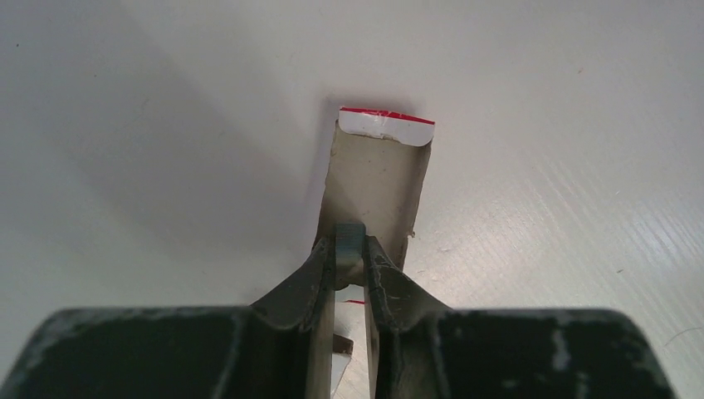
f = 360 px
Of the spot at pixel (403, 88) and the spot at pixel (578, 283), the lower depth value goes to the spot at pixel (403, 88).
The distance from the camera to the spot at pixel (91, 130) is 135 millimetres.
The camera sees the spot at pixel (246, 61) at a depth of 136 millimetres.
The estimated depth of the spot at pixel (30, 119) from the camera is 133 millimetres.
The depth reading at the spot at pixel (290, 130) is 142 millimetres.
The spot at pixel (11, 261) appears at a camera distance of 141 millimetres.
